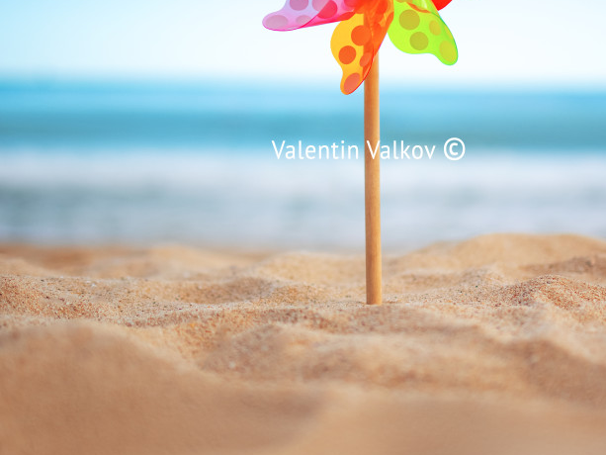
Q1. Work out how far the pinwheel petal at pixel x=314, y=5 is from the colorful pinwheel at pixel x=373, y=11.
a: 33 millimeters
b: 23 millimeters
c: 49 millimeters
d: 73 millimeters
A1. a

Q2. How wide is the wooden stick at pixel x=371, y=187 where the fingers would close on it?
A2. 8 millimeters

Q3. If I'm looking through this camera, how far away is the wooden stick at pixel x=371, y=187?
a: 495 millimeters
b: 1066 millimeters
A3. a

